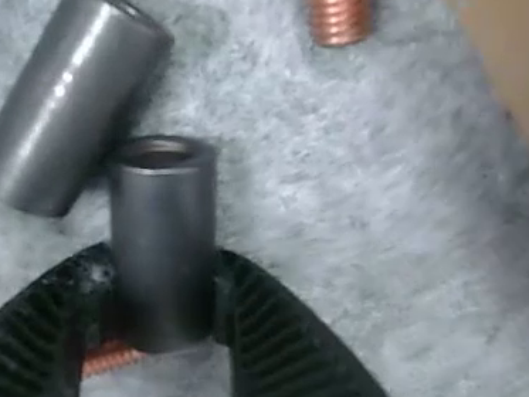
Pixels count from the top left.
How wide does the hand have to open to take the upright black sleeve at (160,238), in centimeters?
1.7 centimeters
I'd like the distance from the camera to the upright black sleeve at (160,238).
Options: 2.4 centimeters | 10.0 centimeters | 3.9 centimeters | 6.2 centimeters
10.0 centimeters
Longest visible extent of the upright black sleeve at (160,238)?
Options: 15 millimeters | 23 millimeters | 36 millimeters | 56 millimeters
36 millimeters
